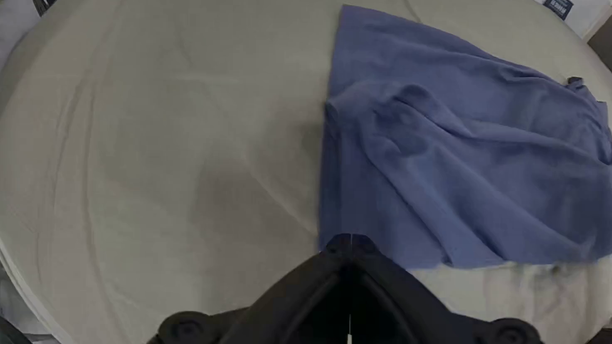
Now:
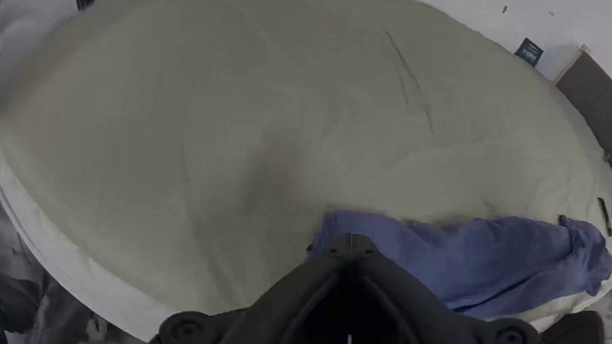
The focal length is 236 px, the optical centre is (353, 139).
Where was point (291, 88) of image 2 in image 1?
[217, 73]
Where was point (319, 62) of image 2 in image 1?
[269, 23]
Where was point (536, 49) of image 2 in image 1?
[566, 1]
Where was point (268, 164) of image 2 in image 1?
[172, 210]
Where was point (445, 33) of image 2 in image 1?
out of view
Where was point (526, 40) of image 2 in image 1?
out of view
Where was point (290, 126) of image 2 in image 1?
[206, 141]
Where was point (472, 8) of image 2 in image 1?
out of view
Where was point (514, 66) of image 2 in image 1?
[544, 19]
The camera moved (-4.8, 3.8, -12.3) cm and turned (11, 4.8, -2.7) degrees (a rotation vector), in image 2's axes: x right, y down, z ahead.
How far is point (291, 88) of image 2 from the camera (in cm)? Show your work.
Match in image 1: (217, 73)
Lens distortion: too large to triangulate
Depth by eye ~ 29.6 cm
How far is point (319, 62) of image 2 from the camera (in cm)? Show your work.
Match in image 1: (269, 23)
Lens distortion: too large to triangulate
Depth by eye ~ 34.8 cm
